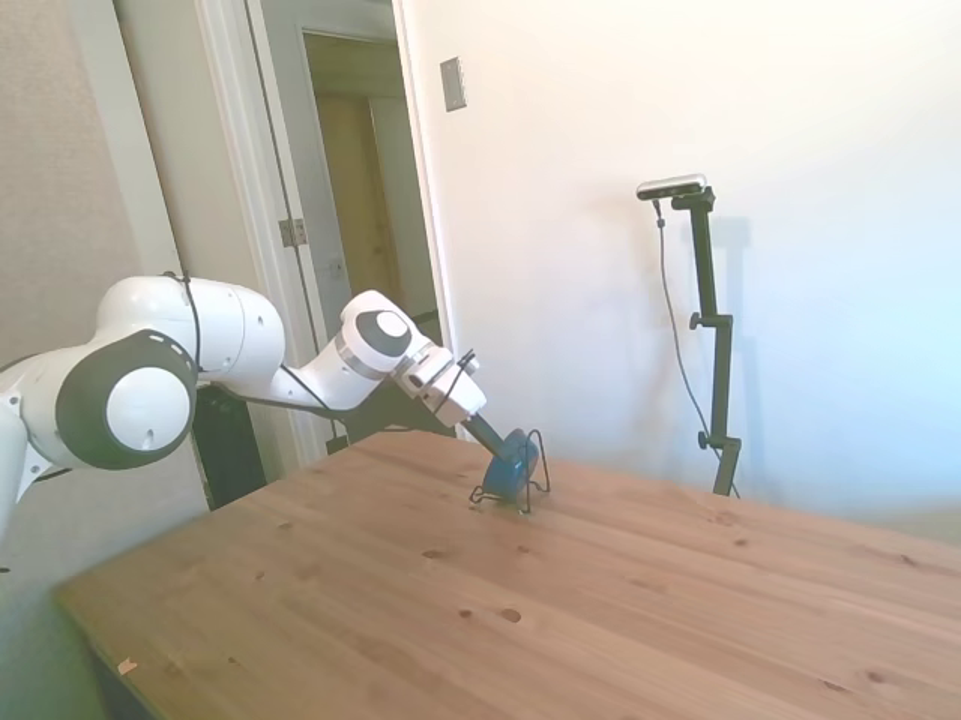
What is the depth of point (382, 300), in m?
0.93
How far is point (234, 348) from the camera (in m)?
0.63
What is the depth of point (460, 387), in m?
0.86
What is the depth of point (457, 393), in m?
0.86
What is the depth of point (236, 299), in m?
0.63
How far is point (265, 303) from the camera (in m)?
0.67
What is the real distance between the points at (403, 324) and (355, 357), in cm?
9.6
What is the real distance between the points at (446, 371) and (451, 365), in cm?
1.3
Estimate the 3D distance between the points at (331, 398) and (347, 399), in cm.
2.4
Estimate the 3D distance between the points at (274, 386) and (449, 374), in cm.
24.6
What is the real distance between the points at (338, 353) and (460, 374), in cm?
17.7
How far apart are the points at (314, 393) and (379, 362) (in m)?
0.10
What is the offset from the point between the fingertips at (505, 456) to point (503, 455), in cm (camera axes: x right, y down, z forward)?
-0.3, -0.4, -0.9
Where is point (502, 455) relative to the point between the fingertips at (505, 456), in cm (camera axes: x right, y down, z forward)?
-0.5, -0.4, -1.0
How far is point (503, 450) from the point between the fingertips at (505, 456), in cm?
1.4
